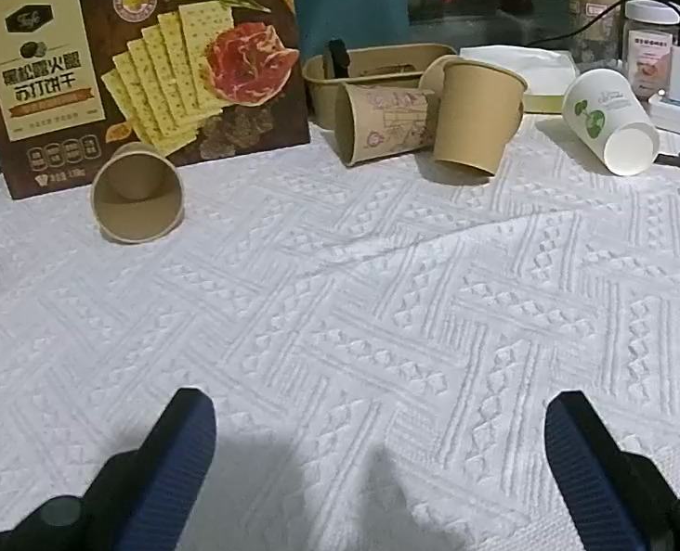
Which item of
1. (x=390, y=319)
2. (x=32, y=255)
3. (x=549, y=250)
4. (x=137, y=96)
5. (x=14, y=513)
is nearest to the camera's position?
(x=14, y=513)

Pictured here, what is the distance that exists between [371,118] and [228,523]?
0.34 m

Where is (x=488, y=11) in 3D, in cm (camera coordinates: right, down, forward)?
(28.2, -50.8, 98.7)

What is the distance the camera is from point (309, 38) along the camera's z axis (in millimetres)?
604

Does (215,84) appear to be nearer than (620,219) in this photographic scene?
No

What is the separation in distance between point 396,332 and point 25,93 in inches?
17.00

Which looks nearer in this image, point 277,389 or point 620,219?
point 277,389

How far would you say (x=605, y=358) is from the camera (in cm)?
28.1

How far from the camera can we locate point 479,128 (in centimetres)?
42.2

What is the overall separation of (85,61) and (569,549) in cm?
53.4

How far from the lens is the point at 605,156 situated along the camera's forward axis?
42.3cm

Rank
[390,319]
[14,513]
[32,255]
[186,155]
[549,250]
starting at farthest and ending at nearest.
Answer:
[186,155]
[32,255]
[549,250]
[390,319]
[14,513]

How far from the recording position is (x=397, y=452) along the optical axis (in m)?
0.26

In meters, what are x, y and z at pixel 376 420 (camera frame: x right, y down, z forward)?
(0.017, 0.071, 0.273)

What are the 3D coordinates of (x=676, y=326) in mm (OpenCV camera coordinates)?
(195, 32, 289)

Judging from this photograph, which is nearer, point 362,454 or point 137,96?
point 362,454

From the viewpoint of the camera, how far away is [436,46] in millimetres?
625

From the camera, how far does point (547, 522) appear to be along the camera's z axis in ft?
0.70

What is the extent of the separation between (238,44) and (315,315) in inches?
11.52

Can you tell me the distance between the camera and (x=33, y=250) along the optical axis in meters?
0.45

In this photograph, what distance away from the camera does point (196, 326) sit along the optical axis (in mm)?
345

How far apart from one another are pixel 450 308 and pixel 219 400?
143 millimetres

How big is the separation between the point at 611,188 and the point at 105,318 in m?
0.39
